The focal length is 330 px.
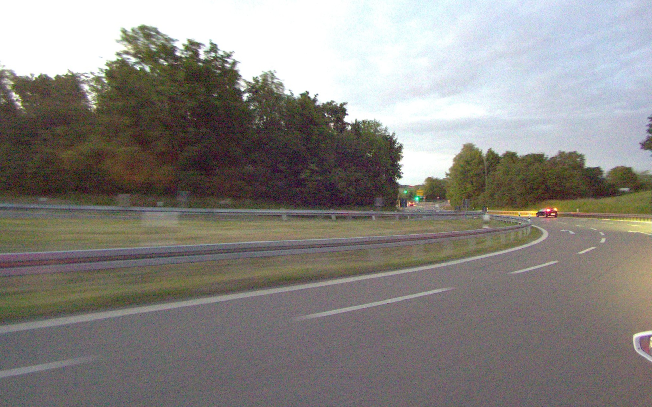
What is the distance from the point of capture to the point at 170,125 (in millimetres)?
32502

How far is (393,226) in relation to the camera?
680 inches

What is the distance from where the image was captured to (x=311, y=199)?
32.9 metres

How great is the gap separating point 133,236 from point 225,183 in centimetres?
1989

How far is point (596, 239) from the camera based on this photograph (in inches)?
703

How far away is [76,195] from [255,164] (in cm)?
1462

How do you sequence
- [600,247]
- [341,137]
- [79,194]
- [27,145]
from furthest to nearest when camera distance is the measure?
1. [341,137]
2. [27,145]
3. [79,194]
4. [600,247]

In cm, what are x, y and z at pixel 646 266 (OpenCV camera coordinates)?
(871, 161, 916)

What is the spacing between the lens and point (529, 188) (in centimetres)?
6939

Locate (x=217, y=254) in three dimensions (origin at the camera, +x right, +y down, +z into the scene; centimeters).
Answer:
(-208, 87, 627)

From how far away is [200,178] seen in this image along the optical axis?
2808cm

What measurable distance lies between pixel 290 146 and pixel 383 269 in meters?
24.8

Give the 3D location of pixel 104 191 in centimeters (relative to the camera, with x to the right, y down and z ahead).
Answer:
(-1771, -110, 2642)

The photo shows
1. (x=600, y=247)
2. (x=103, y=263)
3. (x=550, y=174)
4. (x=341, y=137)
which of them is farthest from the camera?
(x=550, y=174)

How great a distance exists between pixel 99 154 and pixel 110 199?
4444 millimetres

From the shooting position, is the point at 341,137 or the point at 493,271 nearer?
the point at 493,271

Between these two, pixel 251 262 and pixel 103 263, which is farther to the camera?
pixel 251 262

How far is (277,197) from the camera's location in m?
31.1

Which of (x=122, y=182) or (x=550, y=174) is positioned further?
(x=550, y=174)

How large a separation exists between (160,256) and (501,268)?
8.20 meters

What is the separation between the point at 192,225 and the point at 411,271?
9.18 metres

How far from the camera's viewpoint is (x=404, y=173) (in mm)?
51028

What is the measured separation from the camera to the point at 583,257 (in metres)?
10.9
